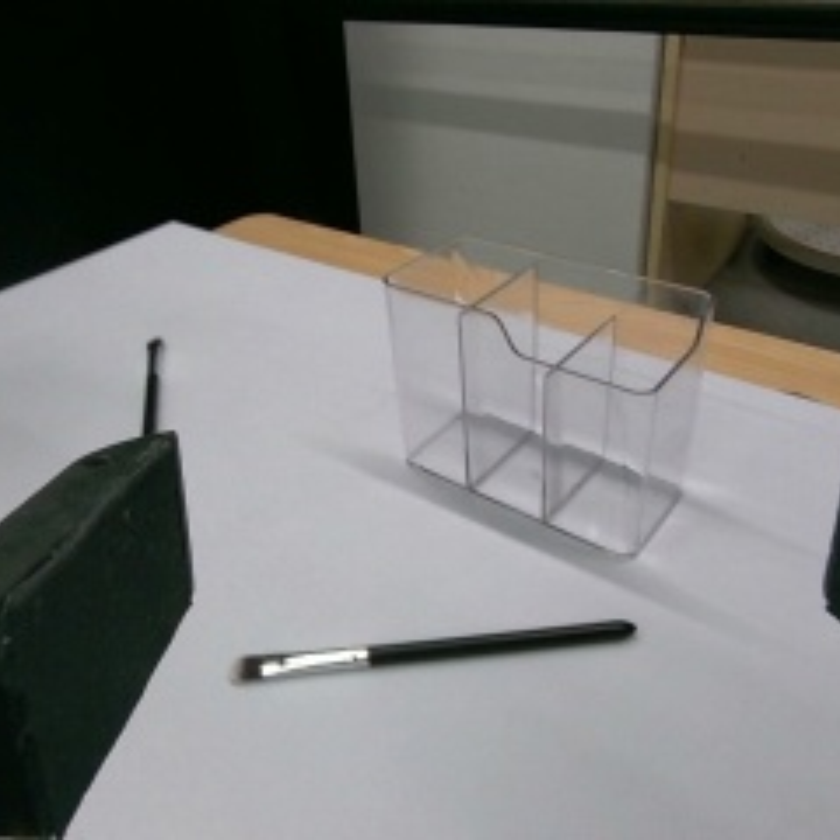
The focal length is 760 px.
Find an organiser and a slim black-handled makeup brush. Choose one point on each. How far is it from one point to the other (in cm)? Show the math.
Organiser: at (561, 463), depth: about 31.8 cm
Slim black-handled makeup brush: at (267, 666), depth: about 28.8 cm
Offset in the image plane: about 13.8 cm
Depth offset = 31.8 - 28.8 = 3.0 cm
Total distance = sqrt(offset in the image plane^2 + depth offset^2) = sqrt(13.8^2 + 3.0^2) = 14.1 cm
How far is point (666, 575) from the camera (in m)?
0.315
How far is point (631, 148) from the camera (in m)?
1.474
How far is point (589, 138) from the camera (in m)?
1.510
